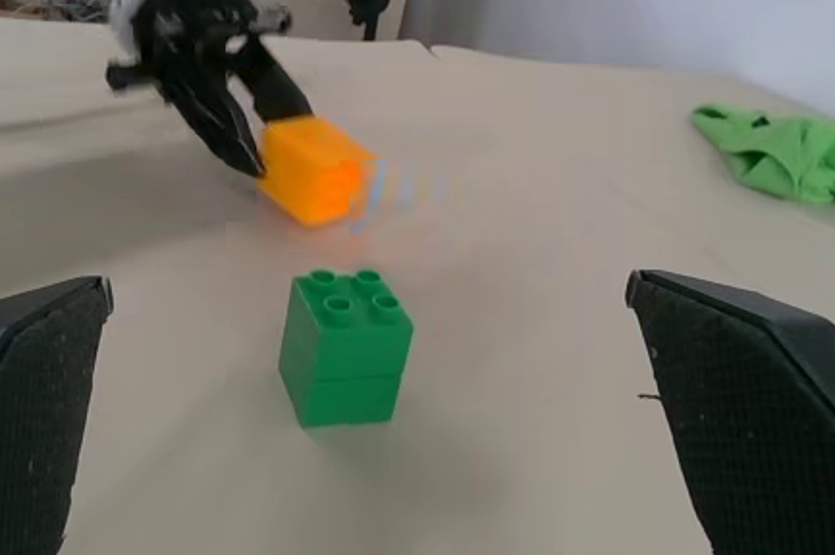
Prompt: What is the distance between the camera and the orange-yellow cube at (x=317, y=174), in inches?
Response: It's 13.3 inches away.

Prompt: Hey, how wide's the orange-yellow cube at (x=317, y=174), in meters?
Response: Close to 0.049 meters.

